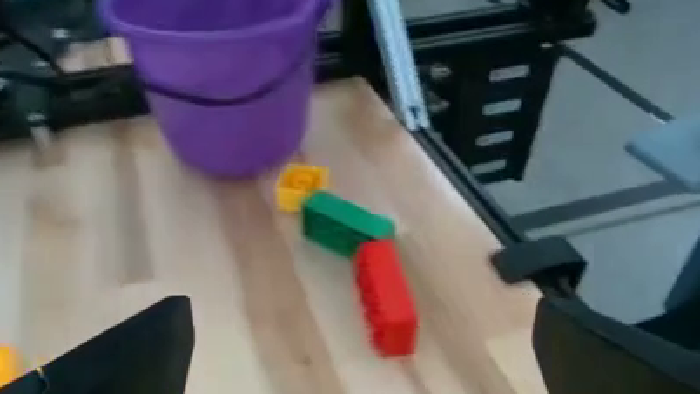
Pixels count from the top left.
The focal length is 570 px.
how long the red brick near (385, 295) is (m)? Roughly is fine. 0.07
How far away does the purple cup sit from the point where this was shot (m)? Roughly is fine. 0.35
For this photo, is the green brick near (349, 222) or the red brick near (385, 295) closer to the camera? red brick
